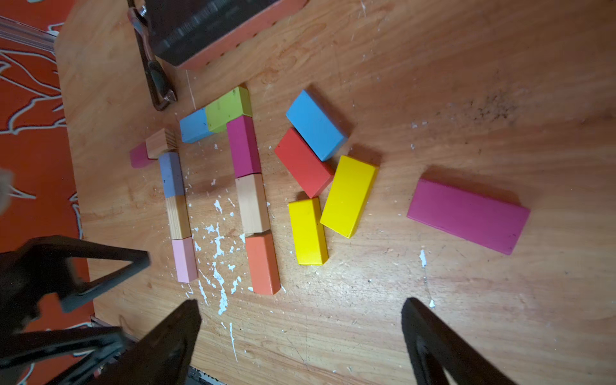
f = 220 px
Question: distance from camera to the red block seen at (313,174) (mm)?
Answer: That's 198 mm.

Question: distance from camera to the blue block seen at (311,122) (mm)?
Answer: That's 196 mm.

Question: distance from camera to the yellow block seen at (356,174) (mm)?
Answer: That's 176 mm.

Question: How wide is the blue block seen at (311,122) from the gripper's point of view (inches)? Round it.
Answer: Somewhere near 1 in.

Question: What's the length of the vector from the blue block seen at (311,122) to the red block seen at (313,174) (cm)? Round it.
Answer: ~4 cm

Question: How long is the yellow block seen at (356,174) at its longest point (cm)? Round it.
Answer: 6 cm or so.

